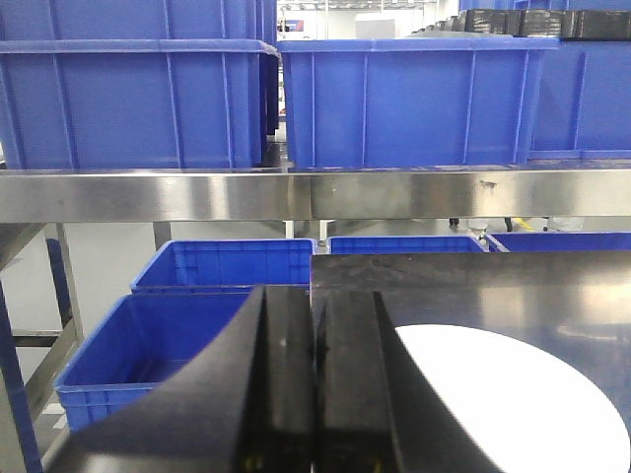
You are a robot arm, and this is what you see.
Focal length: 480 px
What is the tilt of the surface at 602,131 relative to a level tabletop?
86°
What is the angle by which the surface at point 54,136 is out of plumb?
1°
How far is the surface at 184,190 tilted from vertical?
2°
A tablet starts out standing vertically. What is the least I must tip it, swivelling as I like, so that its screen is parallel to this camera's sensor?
21°
